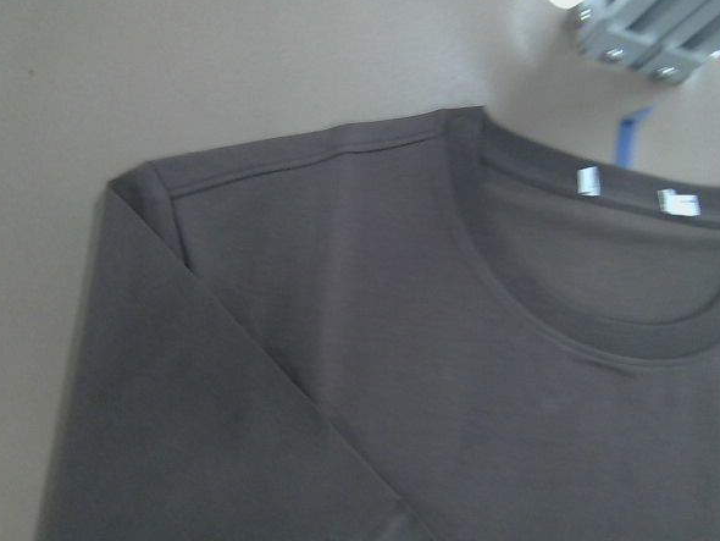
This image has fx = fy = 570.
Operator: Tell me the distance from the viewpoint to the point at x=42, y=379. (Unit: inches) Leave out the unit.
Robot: 8.1
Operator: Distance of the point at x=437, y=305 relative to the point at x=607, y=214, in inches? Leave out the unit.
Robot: 4.2
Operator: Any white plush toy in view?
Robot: No.
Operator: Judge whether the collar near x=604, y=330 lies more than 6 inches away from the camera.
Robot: Yes.
